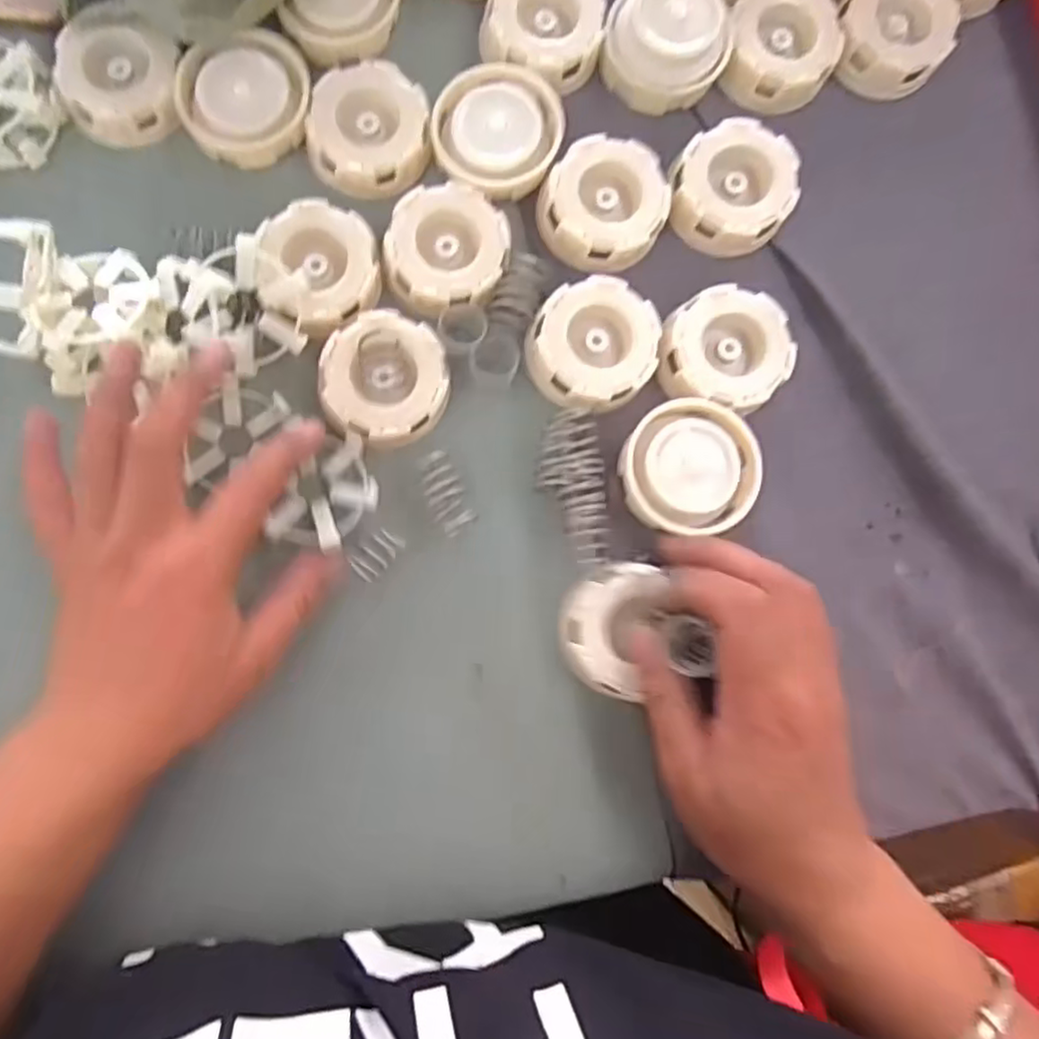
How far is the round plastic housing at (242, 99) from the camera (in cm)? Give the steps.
Endpoints: (246, 30), (246, 170)
Physical span ≈ 6.8 cm
Span in pixels = 170 - 30 = 140 px
Focal length ≈ 670 px
Depth = focal length · physical span / span in pixels = 670 · 6.8 / 140 = 32.5 cm
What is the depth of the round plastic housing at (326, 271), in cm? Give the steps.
Endpoints: (297, 199), (355, 314)
Physical span ≈ 6.1 cm
Span in pixels = √((355 - 297)² + (314 - 199)²) = 129 px
Depth = focal length · physical span / span in pixels = 670 · 6.1 / 129 = 31.7 cm
